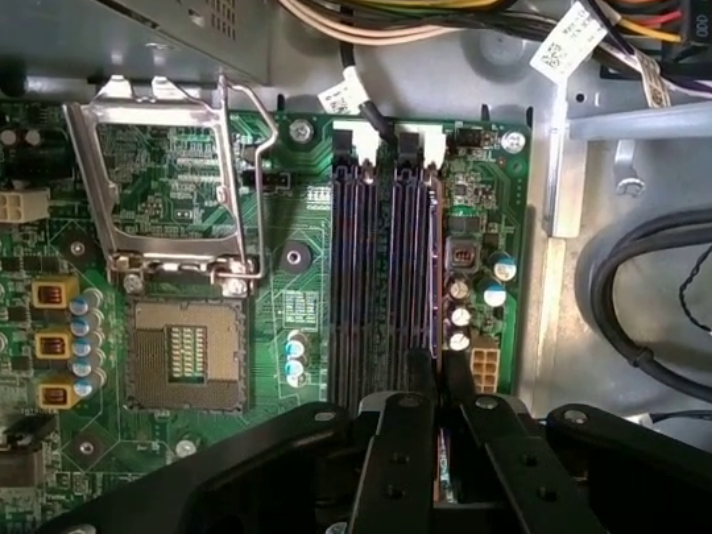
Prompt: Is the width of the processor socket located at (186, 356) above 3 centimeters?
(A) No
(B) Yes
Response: B

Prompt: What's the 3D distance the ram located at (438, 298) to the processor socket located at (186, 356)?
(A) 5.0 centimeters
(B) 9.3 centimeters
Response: B

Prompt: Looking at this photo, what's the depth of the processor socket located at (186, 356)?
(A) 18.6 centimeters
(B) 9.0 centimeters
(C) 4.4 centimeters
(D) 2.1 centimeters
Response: A

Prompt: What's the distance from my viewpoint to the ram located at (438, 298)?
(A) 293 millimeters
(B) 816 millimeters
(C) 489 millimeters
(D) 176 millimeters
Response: D

